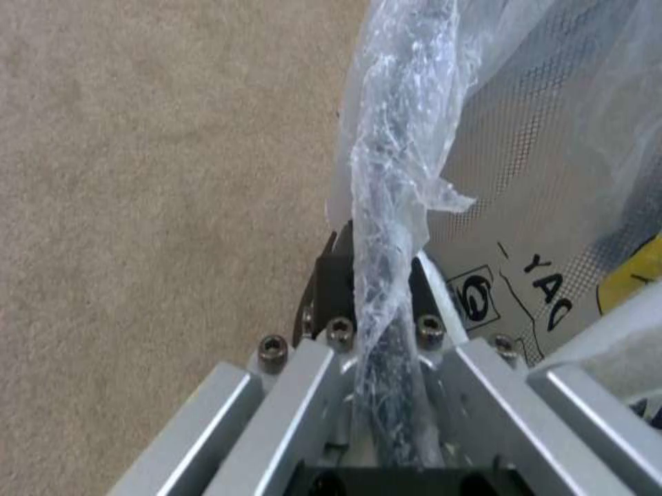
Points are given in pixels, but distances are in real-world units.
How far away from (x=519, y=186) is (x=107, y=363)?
0.365 meters

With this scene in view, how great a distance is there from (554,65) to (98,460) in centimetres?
40.2

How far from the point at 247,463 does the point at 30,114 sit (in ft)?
1.612

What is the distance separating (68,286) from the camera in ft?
1.093

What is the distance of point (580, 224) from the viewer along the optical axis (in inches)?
8.39

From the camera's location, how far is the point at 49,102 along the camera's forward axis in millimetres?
398

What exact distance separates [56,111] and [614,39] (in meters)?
0.523

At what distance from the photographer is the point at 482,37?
0.423ft

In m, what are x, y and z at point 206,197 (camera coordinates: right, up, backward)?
(-0.146, 0.048, -0.396)

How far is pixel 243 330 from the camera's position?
35.3cm

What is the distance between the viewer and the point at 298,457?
0.072 m

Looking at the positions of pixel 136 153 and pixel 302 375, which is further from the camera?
pixel 136 153

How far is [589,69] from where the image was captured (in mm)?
180

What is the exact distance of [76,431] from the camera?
294mm

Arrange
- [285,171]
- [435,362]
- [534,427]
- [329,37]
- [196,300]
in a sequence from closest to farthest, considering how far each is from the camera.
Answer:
[534,427], [435,362], [196,300], [285,171], [329,37]

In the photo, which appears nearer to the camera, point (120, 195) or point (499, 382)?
point (499, 382)

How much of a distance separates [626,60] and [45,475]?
0.459 metres

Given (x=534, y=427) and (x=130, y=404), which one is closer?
(x=534, y=427)

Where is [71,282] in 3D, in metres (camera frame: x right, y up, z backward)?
(-0.261, -0.023, -0.335)

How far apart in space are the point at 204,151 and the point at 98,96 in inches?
5.58

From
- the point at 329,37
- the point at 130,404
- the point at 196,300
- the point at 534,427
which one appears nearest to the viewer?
the point at 534,427

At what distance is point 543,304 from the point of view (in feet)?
0.789

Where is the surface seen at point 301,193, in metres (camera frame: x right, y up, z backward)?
(-0.037, 0.054, -0.420)
